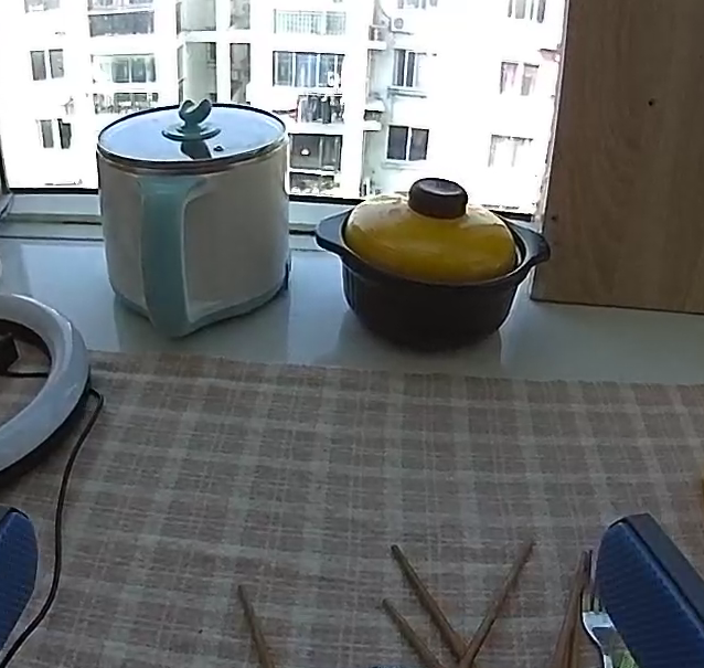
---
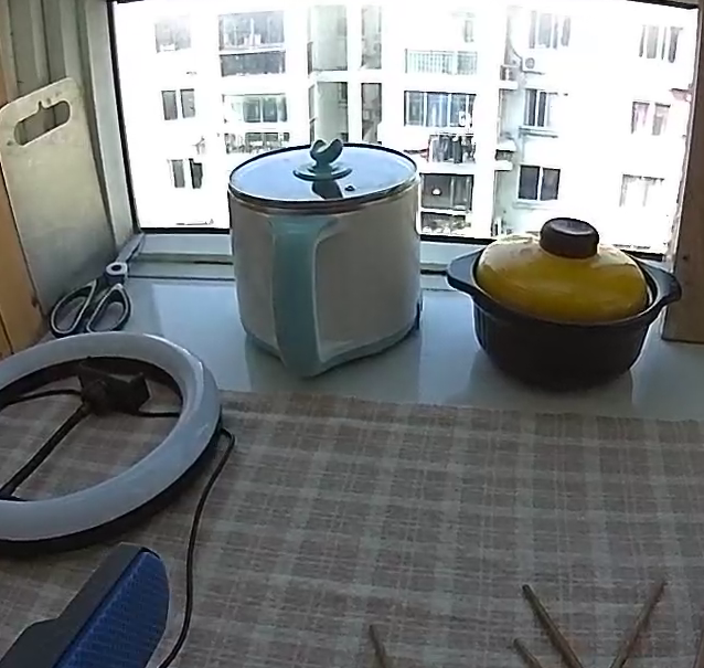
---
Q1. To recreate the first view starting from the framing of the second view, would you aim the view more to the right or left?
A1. right

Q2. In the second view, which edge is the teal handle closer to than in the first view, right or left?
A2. right

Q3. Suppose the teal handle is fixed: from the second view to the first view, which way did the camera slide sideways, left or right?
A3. right

